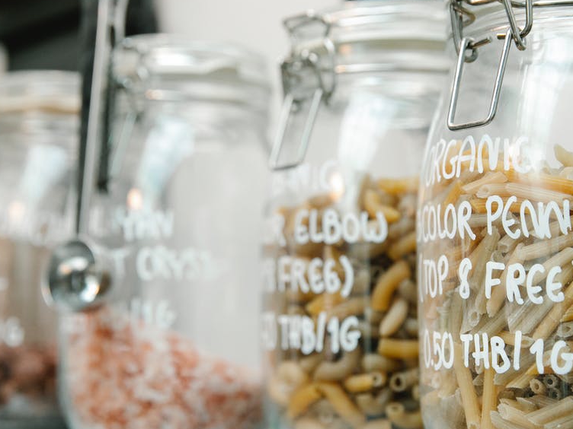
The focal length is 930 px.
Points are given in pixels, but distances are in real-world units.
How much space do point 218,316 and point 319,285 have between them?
0.13 meters

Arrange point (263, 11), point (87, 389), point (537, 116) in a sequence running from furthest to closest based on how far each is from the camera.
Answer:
point (263, 11), point (87, 389), point (537, 116)

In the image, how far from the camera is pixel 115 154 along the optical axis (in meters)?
0.69

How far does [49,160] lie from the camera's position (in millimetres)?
815

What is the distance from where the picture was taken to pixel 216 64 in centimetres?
68

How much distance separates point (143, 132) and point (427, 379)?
0.33m

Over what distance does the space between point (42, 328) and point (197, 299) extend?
0.64 ft

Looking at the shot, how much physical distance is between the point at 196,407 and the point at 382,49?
0.86ft

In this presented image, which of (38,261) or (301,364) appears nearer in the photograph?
(301,364)

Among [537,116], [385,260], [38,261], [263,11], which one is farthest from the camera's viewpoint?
[263,11]

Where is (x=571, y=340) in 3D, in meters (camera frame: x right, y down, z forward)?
(0.11, 0.05, 0.37)

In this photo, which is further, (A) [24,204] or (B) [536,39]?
(A) [24,204]

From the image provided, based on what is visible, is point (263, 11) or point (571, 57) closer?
point (571, 57)

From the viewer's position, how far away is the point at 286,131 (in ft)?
2.03

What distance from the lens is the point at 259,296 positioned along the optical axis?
0.67m

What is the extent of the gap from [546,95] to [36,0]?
93 centimetres

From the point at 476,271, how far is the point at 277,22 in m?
0.57

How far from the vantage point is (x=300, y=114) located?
618mm

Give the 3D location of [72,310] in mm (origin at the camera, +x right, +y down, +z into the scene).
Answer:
(-147, 66, 648)

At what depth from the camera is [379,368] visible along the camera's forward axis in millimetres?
513

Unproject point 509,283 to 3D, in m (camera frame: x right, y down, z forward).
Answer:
(0.09, 0.03, 0.39)

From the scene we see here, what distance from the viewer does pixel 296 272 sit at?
56cm

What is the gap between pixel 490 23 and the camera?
0.44 m
